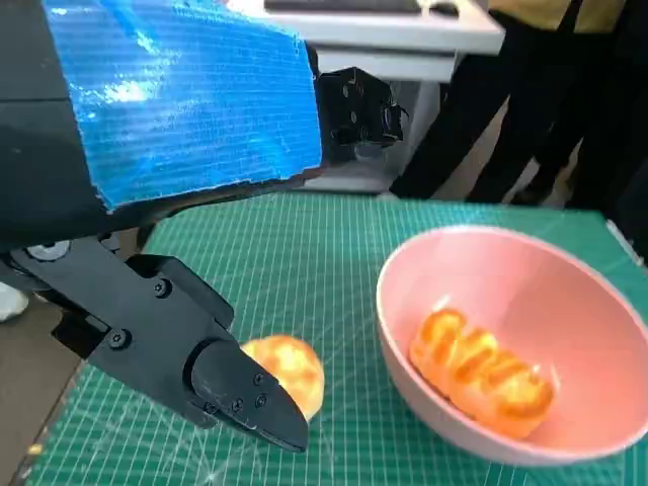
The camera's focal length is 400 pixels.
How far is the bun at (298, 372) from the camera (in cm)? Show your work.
Actual size ≈ 6.5 cm
Opposite edges: (265, 337), (322, 398)
Size in the image = √((322 - 265)² + (398 - 337)²) = 83 px
Distance from the camera = focal length · actual size / size in the image = 400 · 6.5 / 83 = 31.3 cm
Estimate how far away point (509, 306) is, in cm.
36.8
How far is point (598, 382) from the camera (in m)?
0.292
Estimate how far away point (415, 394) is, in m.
0.255
